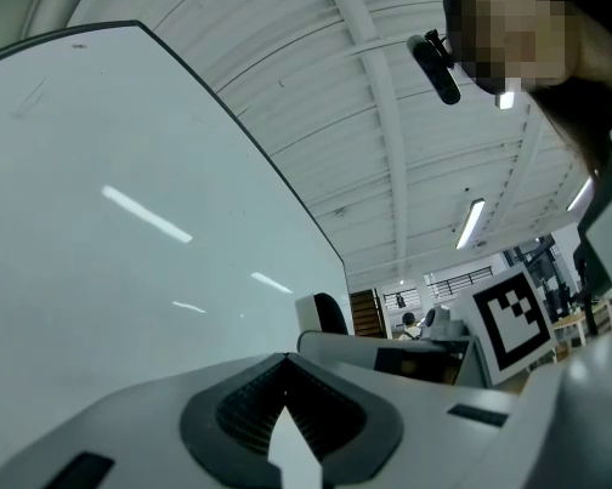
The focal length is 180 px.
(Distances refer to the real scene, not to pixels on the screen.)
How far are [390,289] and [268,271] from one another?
174.50 inches

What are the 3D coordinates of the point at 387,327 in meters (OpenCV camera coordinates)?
(1.959, 1.879, 3.877)

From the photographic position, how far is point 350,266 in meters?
3.476

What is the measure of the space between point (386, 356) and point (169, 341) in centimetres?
18.7

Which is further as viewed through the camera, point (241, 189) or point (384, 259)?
point (384, 259)

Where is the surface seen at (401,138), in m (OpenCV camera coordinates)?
(0.894, -0.998, 1.550)

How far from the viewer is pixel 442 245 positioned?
3.054 meters

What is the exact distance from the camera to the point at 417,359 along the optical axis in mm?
98

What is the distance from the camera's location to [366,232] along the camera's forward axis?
8.819ft

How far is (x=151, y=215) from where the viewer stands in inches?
6.14

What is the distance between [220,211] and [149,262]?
0.140 m

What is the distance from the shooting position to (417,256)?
3296mm

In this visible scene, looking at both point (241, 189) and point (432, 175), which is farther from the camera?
point (432, 175)

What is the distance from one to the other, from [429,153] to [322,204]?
1289 mm

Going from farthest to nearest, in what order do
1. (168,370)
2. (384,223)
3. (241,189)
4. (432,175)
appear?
(384,223) > (432,175) > (241,189) > (168,370)

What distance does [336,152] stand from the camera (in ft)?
5.516

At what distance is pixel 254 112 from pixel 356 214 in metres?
1.644

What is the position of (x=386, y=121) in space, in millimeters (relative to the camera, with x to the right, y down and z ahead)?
(709, -1072, 1425)

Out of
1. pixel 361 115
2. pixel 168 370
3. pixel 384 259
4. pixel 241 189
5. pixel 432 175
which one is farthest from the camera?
pixel 384 259

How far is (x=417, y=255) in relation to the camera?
10.703ft

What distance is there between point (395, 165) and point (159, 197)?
2090 millimetres

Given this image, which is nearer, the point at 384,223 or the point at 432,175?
the point at 432,175

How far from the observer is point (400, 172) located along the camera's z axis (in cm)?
185.7
